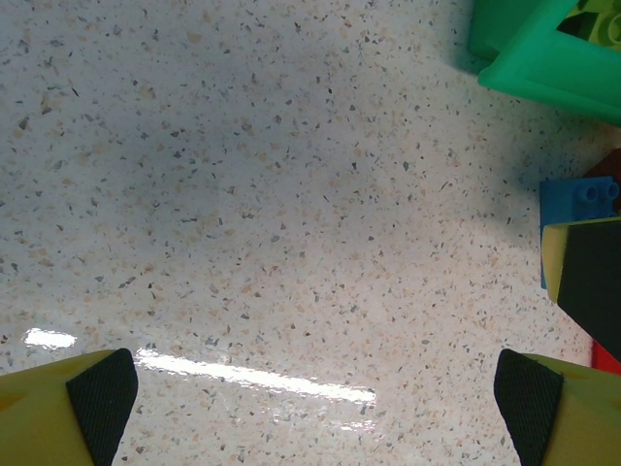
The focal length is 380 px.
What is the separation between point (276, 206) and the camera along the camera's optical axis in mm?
167

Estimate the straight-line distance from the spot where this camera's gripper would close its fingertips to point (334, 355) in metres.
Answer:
0.094

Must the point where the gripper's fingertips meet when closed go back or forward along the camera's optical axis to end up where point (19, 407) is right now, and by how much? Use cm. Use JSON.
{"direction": "back", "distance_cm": 3.0}

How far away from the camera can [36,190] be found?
13.8cm

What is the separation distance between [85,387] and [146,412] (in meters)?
0.097

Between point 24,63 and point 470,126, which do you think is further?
point 470,126

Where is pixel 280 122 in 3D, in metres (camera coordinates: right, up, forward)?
(-0.013, 0.048, 0.164)

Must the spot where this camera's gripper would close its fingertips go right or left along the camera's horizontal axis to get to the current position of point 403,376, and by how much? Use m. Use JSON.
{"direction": "right", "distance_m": 0.047}

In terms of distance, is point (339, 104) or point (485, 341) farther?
point (485, 341)

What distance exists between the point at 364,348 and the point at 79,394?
0.453 ft

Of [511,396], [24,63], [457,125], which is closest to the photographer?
[511,396]

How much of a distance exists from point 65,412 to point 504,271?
0.211 metres

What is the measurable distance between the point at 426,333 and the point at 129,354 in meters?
0.152

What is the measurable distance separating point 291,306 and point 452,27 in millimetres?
158

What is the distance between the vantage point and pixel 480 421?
0.217 metres

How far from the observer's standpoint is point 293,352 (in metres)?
0.176

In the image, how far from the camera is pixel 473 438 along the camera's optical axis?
8.53 inches

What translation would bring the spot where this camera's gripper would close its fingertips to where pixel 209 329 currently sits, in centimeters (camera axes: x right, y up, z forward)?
(-4.5, -0.8, 7.0)

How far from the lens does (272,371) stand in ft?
0.570

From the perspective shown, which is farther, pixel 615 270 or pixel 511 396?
pixel 615 270

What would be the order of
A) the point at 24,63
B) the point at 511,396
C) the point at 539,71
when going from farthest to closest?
the point at 539,71 → the point at 24,63 → the point at 511,396

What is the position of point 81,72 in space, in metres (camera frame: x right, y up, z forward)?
(-0.085, 0.059, 0.139)

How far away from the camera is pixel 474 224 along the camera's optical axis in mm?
203

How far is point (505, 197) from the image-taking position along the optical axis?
0.207 m

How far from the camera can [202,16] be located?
150mm

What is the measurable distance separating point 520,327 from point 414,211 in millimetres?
102

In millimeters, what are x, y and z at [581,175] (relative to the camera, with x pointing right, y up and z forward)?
(163, 34, 224)
